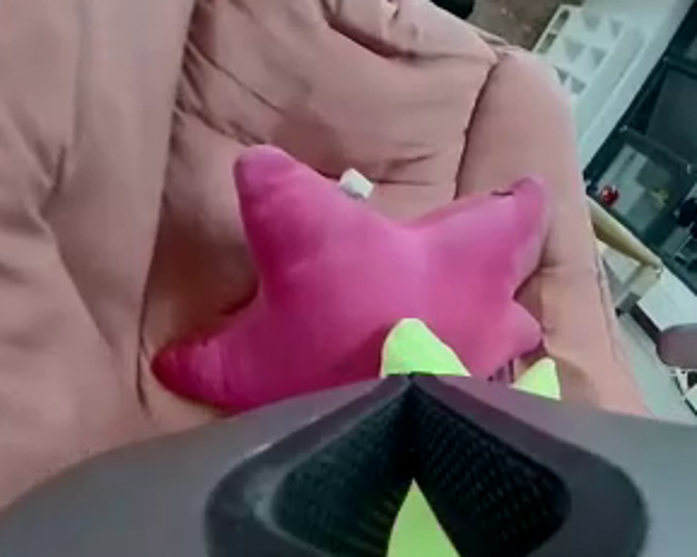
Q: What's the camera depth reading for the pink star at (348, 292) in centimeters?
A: Estimated at 23.6 centimetres.
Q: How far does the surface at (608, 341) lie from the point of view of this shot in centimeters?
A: The surface at (608, 341) sits about 37.9 centimetres away.
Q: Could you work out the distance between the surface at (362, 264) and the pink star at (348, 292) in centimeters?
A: Roughly 2.1 centimetres.
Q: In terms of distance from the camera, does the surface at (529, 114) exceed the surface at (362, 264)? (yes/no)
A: Yes
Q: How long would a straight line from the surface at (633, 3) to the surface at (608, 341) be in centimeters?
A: Close to 372.9 centimetres.
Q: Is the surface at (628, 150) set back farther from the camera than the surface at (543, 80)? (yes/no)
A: Yes
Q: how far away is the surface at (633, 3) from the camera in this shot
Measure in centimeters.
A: Roughly 203.7 centimetres from the viewpoint.
